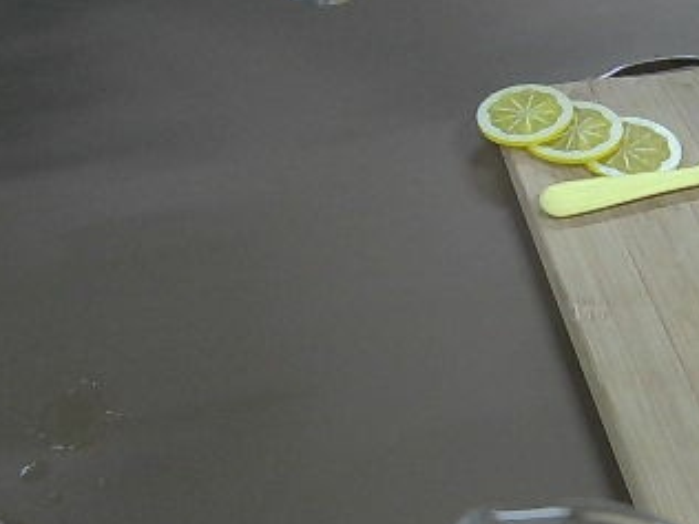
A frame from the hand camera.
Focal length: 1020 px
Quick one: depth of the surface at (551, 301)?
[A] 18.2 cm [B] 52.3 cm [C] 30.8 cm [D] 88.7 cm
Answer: [B]
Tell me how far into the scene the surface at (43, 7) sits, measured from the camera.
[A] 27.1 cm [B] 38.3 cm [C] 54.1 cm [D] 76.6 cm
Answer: [D]
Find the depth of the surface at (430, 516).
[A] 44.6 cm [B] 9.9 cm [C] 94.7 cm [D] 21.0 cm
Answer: [A]
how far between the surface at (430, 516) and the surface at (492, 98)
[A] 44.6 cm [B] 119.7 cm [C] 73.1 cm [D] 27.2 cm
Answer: [D]
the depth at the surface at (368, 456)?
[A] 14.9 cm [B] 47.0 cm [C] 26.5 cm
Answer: [B]
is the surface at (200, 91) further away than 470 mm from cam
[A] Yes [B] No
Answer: [A]
